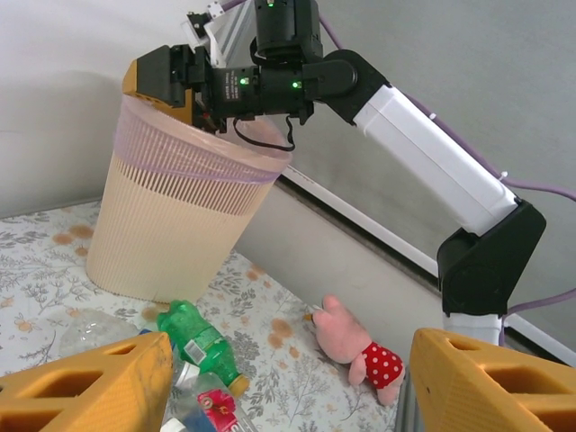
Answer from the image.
To bring the pink plush toy to the green bottle, should the robot move it toward the left or the right side of the image?
(a) left
(b) right
a
Check this for me: is the matte beige bin at 184,191 narrower than 30 cm?
(a) Yes
(b) No
a
To get the matte beige bin at 184,191 onto the pink plush toy, is the required image direction down or up?
(a) up
(b) down
b
Pretend the robot grabs the pink plush toy and brings it to the matte beige bin at 184,191. Does the gripper carry it left or right in the frame?
(a) right
(b) left
b
